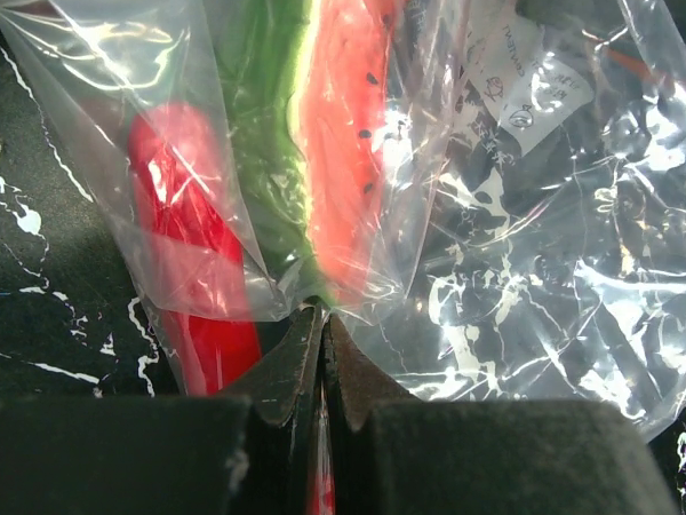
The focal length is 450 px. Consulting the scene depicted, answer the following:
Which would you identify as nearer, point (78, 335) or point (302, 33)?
point (78, 335)

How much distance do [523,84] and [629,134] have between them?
0.268 feet

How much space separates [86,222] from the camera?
12.7cm

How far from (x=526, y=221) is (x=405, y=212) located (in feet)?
0.226

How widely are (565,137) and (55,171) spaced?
0.730ft

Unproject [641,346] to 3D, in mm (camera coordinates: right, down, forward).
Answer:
(170, 50, 257)

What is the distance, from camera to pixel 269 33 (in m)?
0.152

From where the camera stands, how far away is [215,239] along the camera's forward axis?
5.55 inches

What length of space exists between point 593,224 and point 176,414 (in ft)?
0.829

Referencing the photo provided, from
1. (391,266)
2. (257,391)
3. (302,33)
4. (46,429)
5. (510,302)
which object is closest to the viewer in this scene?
(46,429)

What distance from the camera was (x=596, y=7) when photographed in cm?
23.7

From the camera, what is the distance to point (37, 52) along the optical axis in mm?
122

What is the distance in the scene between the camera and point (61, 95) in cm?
12.5

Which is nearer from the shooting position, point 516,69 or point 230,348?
point 230,348

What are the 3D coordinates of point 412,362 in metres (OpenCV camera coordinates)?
(0.028, 0.043, 0.185)

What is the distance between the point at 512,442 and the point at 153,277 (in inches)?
4.93

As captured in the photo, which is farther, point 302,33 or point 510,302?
point 510,302

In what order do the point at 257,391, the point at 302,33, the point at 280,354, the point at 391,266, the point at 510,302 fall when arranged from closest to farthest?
the point at 257,391 → the point at 280,354 → the point at 302,33 → the point at 391,266 → the point at 510,302

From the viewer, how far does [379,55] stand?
0.173 m

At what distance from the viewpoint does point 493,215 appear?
20.4 cm

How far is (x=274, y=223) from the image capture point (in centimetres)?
15.1

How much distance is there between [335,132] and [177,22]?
0.062 meters

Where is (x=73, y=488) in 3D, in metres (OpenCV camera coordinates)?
(-0.018, 0.015, 0.029)
